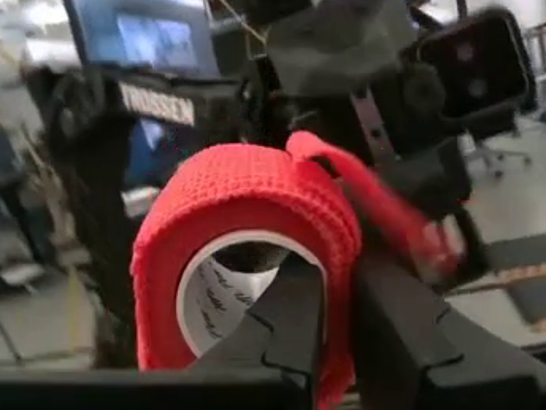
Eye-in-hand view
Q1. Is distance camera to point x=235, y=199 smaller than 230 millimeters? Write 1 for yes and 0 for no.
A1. 1

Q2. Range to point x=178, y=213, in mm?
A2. 93 millimeters, roughly.

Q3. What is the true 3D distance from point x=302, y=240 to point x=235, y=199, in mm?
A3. About 14 millimeters apart.

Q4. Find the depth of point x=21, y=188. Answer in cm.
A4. Approximately 419.7 centimeters.

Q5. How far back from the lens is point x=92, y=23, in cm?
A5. Roughly 91.4 centimeters from the viewpoint.

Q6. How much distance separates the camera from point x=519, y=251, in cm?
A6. Its depth is about 282.7 centimeters.

